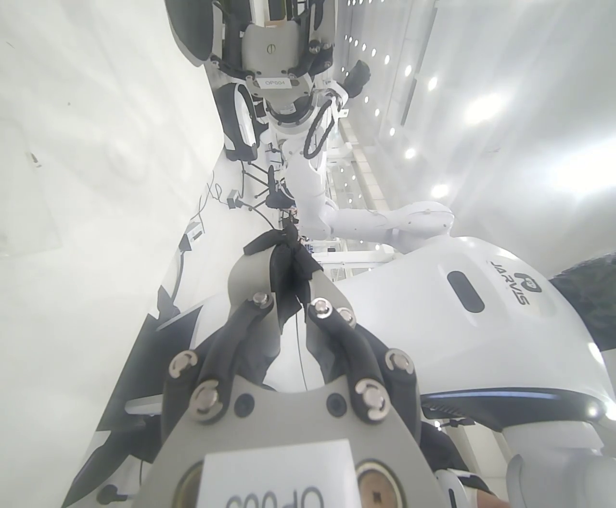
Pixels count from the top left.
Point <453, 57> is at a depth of 4.18 m.
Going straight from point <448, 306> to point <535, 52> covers 5.21 m.
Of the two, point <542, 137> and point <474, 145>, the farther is point <474, 145>.
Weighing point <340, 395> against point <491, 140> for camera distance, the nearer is point <340, 395>.
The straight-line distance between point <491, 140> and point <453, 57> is 1.91 m.
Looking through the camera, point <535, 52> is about 3.11 m away.
